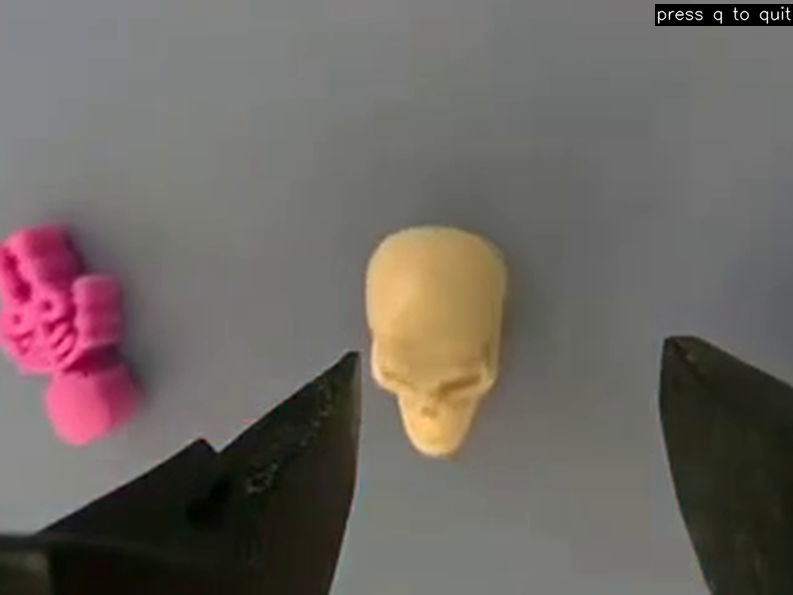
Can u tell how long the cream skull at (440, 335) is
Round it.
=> 3 cm
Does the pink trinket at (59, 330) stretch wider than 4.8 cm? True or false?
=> false
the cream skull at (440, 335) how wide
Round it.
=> 2 cm
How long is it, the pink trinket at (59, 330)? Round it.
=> 3 cm
